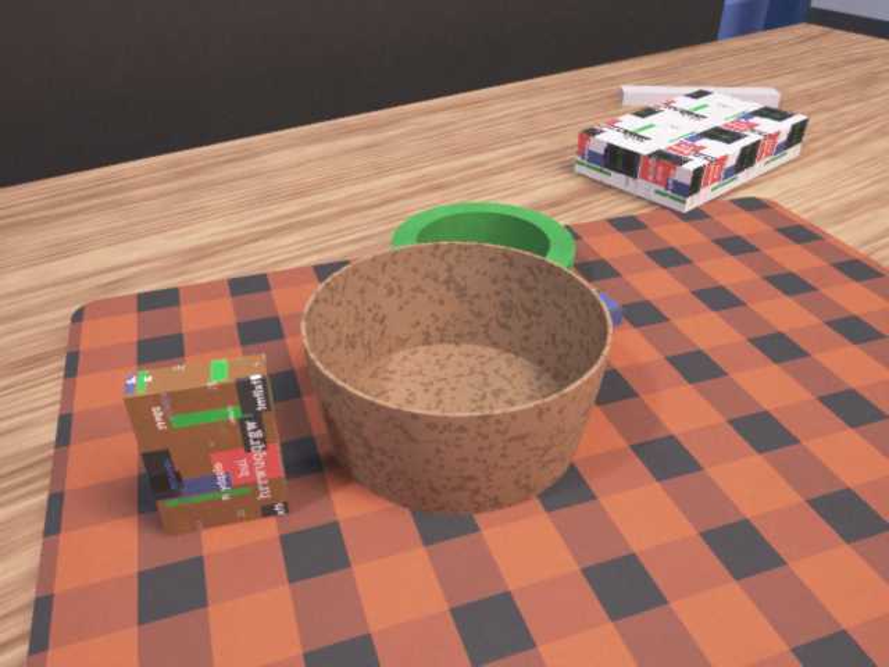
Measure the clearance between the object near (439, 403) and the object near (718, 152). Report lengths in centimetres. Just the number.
20.3
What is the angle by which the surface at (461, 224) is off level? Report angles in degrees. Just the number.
90
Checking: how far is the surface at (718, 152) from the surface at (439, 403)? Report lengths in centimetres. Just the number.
30.5
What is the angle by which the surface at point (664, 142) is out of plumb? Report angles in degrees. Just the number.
90
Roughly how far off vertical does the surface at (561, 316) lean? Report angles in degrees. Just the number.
6
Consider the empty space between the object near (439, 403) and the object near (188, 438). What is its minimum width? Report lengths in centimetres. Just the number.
1.7
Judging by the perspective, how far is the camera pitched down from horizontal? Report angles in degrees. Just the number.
35
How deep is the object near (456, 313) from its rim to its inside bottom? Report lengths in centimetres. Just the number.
5.4
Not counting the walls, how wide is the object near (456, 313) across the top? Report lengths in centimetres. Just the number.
12.0
